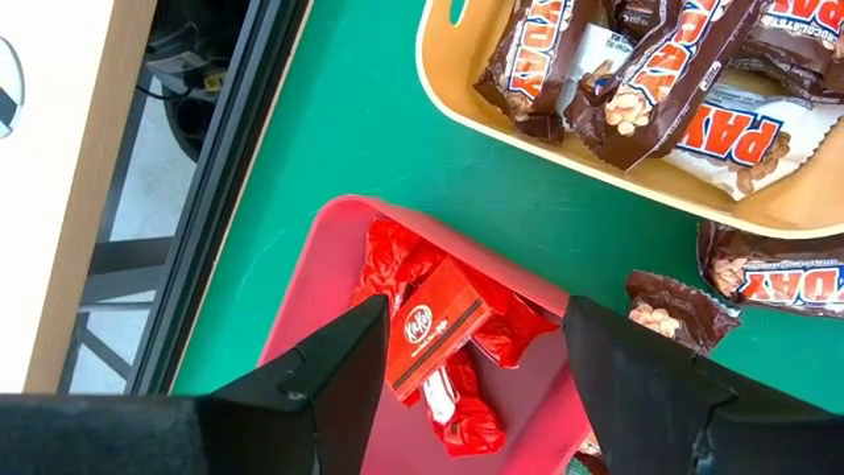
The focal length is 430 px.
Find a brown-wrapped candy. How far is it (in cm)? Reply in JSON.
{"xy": [673, 308], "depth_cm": 17.0}
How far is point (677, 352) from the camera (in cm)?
7.1
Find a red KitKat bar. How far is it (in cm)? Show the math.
Position in the image: (458, 296)
Edges: (411, 297), (457, 350)
Span in the image = √((457 − 411)² + (350 − 297)²) = 70 px
True span ≈ 3.2 cm
Depth = focal length × true span ÷ span in the image = 430 × 3.2 ÷ 70 = 19.7 cm
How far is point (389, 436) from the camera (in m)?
0.248
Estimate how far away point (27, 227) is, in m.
0.317
